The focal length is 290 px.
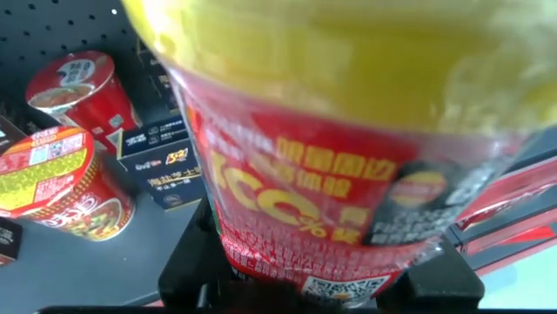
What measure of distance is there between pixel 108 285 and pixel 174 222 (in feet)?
0.28

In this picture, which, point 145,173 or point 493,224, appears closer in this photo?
point 145,173

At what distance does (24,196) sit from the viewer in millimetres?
230

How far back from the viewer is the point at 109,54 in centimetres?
36.5

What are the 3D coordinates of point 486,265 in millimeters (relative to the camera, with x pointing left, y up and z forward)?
(-750, -371, 1033)

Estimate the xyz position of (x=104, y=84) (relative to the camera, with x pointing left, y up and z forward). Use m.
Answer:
(0.185, 0.083, 0.303)

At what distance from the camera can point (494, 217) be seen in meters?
0.71

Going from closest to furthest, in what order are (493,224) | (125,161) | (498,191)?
1. (125,161)
2. (498,191)
3. (493,224)

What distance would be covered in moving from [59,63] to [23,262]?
22.5 centimetres

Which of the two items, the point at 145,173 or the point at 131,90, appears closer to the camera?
the point at 145,173

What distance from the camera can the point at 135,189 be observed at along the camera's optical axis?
346 millimetres

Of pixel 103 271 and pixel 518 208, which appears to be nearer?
pixel 103 271

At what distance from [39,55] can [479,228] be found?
2.963ft

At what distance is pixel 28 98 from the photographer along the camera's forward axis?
0.985ft

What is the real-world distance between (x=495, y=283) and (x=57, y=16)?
1410 mm

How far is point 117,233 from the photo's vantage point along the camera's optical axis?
31.7cm

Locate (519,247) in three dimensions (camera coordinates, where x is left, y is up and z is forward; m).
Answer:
(-0.870, -0.307, 1.039)

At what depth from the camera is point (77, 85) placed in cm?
30.7

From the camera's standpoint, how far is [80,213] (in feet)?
0.85

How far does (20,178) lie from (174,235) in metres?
0.14

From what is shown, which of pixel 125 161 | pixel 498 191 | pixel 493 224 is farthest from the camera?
pixel 493 224

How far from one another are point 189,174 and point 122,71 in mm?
209

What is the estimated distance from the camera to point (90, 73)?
1.039ft
